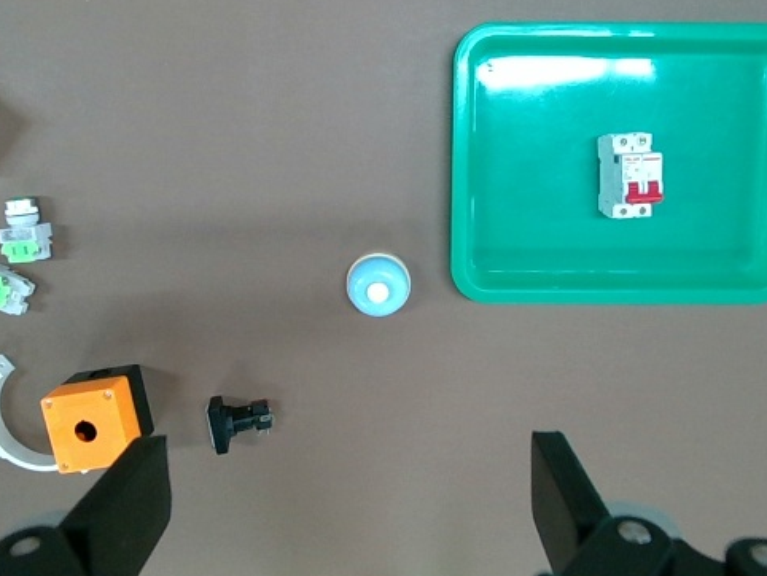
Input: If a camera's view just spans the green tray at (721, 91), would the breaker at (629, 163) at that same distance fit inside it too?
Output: yes
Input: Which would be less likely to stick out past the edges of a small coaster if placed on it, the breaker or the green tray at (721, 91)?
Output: the breaker
